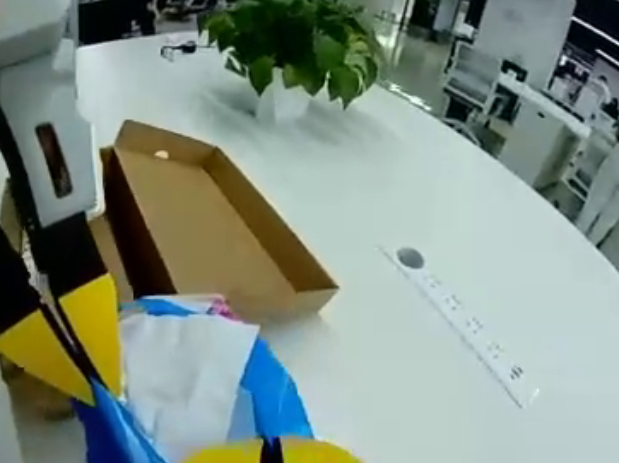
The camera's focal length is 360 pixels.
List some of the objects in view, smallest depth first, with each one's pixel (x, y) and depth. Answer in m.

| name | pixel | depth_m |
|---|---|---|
| white power strip | [513, 378] | 0.351 |
| brown cardboard box | [185, 219] | 0.368 |
| white desk | [541, 99] | 2.199 |
| gray office chair | [471, 77] | 2.420 |

